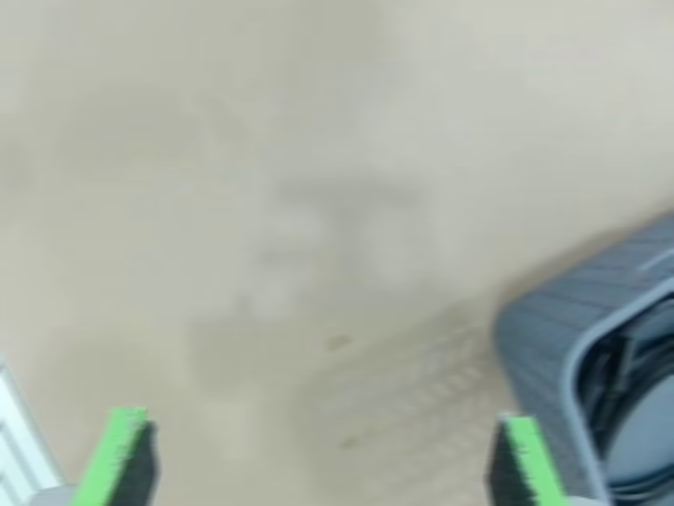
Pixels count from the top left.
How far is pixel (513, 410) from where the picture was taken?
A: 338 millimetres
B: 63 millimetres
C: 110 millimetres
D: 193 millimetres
A
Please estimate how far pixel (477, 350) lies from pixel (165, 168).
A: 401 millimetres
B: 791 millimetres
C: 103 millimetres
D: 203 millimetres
D
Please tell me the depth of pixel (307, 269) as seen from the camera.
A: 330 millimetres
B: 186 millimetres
A
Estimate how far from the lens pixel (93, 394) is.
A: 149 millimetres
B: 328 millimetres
B
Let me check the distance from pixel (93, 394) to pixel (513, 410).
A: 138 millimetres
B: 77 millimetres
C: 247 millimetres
C
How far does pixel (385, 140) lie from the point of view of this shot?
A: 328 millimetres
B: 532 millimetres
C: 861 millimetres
A
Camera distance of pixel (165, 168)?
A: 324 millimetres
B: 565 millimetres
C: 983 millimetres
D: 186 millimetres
A
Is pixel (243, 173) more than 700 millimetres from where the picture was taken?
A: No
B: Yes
A
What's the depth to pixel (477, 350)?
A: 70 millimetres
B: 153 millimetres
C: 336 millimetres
C
